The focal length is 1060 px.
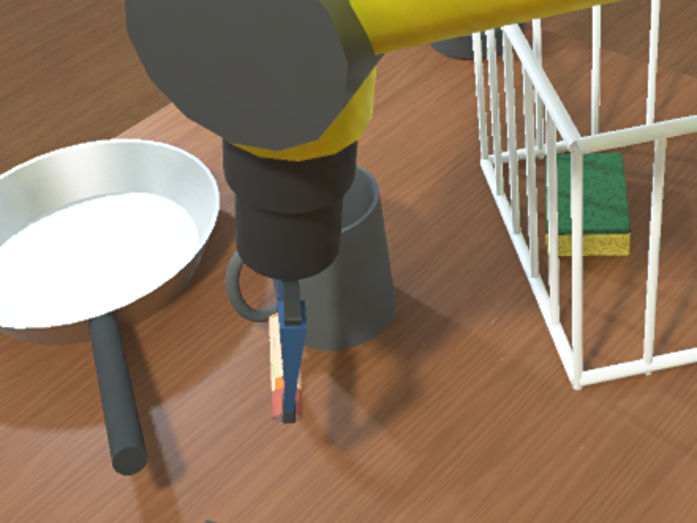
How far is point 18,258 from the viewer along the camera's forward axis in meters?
0.942

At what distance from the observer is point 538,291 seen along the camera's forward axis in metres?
0.815

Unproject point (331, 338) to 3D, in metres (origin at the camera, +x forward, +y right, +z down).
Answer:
(0.805, -0.013, 0.058)

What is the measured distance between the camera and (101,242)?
0.943 m

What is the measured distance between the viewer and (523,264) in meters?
0.842

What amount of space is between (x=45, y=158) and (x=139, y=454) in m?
0.401

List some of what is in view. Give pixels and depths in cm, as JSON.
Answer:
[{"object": "pan", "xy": [82, 256], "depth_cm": 93.2}, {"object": "sponge", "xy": [598, 206], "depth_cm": 85.0}]

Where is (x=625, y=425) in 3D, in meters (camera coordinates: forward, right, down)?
(0.724, 0.188, 0.111)

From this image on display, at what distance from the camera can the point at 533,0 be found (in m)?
0.378

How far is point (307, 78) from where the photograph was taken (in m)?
0.420

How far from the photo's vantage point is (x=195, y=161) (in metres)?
0.945

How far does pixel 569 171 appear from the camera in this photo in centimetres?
88.8
